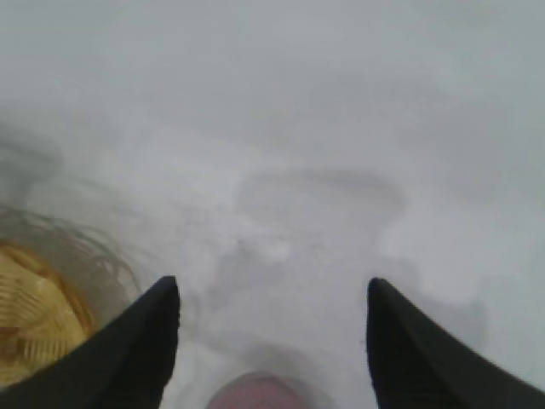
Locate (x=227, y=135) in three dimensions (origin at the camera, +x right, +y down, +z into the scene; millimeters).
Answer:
(-25, -32, 234)

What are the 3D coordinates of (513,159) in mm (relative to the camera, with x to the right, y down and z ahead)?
(115, -17, 214)

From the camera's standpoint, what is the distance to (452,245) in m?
0.214

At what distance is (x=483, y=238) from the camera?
212 millimetres

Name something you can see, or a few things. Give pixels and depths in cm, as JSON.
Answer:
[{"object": "peach", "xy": [255, 391], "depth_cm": 20.9}]

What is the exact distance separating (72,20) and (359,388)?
253 millimetres

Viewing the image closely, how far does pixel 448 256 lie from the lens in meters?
0.213

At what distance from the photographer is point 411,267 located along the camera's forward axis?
0.215 metres

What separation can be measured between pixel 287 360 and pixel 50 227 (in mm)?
146

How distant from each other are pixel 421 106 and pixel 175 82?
13.1 cm

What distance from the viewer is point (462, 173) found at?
8.52 inches

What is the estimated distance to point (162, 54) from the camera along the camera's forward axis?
244 mm

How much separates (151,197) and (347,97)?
0.117m

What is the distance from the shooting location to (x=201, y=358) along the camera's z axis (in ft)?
0.735

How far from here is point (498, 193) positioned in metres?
0.213
